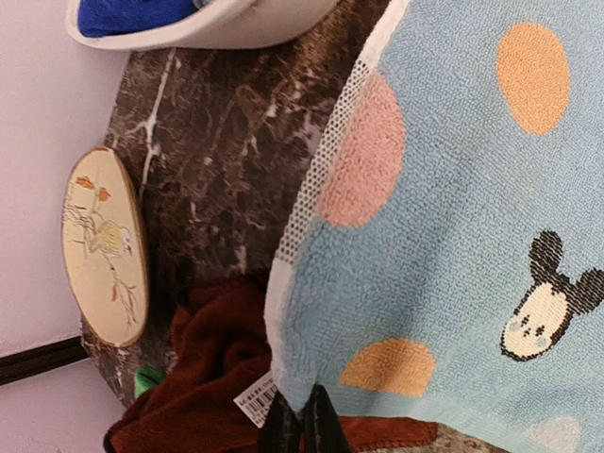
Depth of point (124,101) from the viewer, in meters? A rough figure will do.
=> Close to 0.28 m.
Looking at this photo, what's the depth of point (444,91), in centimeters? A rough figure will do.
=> Approximately 10 cm.
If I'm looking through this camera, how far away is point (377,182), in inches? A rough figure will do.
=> Point (377,182) sits about 4 in away.
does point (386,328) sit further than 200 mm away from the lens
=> nope
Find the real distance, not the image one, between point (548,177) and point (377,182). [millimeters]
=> The distance is about 79 mm.
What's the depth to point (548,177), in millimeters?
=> That's 105 mm.
